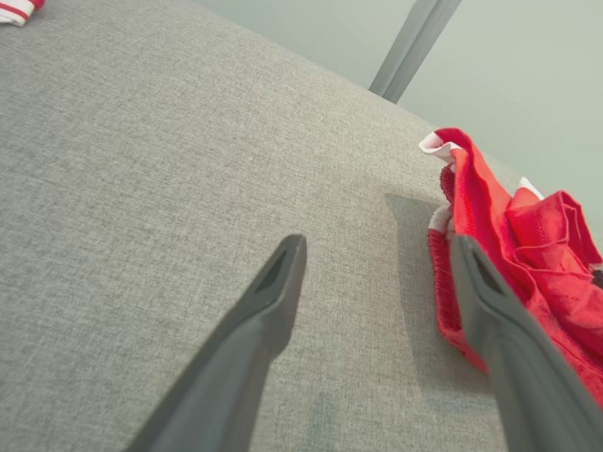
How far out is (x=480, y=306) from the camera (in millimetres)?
74

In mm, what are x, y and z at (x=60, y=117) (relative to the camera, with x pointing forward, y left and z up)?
(190, 113, 51)

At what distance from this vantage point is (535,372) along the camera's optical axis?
5.9cm

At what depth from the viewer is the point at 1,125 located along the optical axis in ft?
0.579

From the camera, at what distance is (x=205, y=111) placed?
0.234 m

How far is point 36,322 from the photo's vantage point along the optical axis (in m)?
0.133

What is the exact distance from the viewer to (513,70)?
64.6 centimetres

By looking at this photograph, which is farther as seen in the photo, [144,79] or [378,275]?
[144,79]

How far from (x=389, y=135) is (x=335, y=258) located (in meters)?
0.167

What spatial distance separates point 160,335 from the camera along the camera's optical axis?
14.3 centimetres

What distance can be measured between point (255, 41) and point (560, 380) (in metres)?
0.370

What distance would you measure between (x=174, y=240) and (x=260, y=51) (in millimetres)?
237

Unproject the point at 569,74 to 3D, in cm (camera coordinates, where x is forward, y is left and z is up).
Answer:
(63.0, -52.2, 30.1)

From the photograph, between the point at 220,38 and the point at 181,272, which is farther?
the point at 220,38

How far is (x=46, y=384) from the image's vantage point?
0.408ft

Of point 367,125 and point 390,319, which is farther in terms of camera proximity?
point 367,125

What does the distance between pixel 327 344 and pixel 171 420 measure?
0.109 meters
